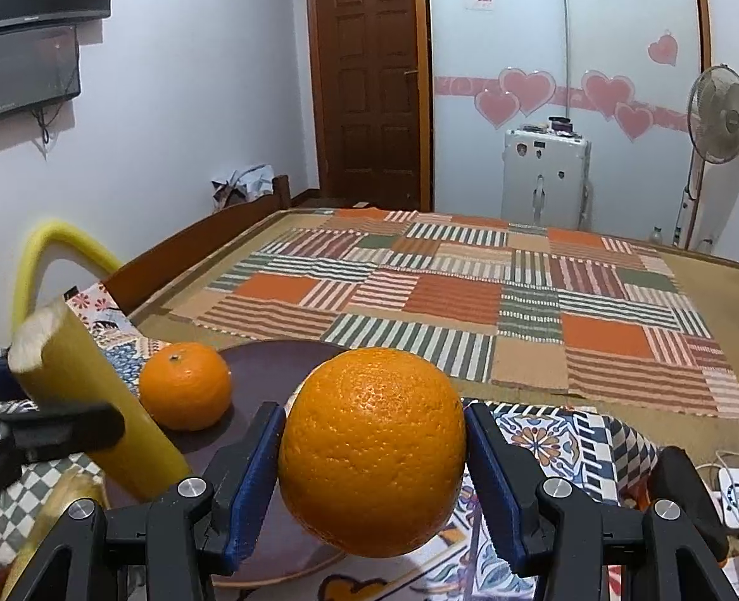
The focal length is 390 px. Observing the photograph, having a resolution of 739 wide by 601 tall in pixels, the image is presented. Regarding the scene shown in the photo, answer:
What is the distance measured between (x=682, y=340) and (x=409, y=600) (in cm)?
75.9

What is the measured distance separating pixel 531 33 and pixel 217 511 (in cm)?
211.7

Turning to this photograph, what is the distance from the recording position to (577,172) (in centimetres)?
138.4

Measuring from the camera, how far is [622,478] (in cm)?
25.7

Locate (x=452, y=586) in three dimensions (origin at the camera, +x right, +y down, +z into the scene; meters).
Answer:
(0.039, 0.134, 0.146)

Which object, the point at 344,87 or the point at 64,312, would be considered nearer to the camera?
the point at 64,312

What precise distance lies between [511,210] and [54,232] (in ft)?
5.955

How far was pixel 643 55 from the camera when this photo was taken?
4.220ft

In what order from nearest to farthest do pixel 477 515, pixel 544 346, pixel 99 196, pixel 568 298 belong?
1. pixel 477 515
2. pixel 544 346
3. pixel 568 298
4. pixel 99 196

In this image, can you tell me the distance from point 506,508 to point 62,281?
1520 millimetres

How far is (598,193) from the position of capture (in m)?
1.720

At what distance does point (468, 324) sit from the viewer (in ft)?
2.258

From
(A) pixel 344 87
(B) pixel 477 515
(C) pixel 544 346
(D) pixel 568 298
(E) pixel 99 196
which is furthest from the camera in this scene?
(A) pixel 344 87

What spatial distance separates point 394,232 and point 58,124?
124.4 cm

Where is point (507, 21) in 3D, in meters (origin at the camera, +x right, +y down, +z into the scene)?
(0.674, -1.382, 1.481)

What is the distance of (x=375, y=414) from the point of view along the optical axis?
0.094m

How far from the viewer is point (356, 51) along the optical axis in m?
2.305

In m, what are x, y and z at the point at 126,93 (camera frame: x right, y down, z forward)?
(-0.980, -0.852, 1.204)

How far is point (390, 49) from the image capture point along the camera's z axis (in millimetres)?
2229

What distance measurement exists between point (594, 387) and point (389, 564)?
0.488m

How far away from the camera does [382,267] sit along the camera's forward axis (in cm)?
91.4

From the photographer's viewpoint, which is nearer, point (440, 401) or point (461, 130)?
point (440, 401)
